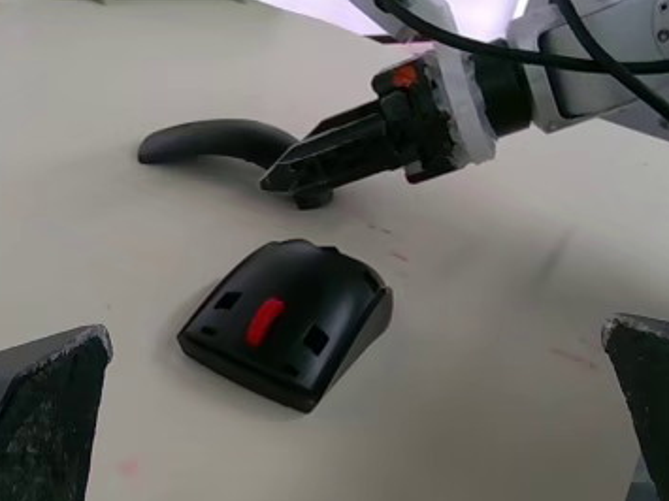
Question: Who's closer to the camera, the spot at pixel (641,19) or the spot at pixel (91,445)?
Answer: The spot at pixel (91,445) is closer to the camera.

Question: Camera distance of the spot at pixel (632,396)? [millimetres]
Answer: Approximately 100 mm.

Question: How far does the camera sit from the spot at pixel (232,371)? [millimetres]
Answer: It's roughly 249 mm from the lens.

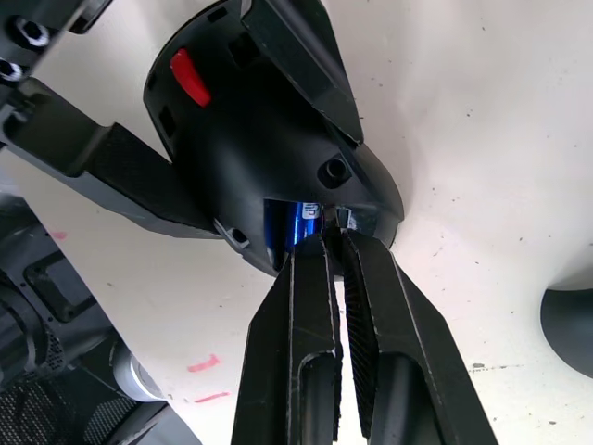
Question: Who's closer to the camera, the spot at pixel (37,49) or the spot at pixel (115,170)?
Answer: The spot at pixel (37,49) is closer to the camera.

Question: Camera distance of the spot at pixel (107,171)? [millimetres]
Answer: Approximately 94 mm.

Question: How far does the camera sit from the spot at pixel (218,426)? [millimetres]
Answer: It's roughly 194 mm from the lens.

